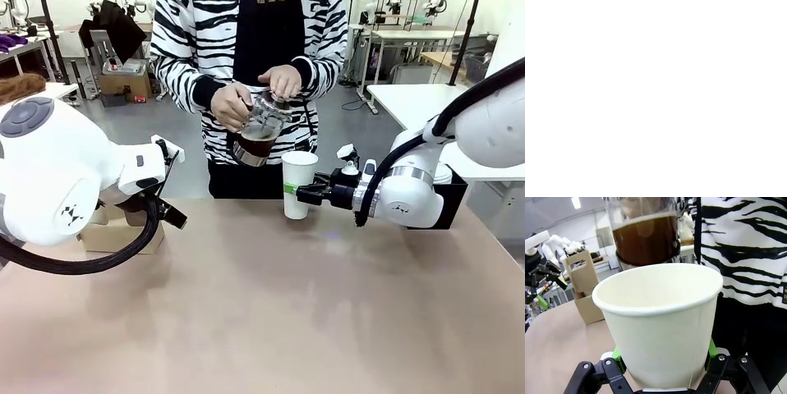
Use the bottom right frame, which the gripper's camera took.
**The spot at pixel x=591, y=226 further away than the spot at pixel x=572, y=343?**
Yes

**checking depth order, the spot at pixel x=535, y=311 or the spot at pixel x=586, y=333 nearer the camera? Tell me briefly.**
The nearer one is the spot at pixel x=586, y=333.

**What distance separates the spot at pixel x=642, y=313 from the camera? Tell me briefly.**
Roughly 64 mm from the viewpoint.

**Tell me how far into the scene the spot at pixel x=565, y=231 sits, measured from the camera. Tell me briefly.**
Roughly 4782 mm.

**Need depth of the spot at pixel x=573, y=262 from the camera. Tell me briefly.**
442 mm or so.

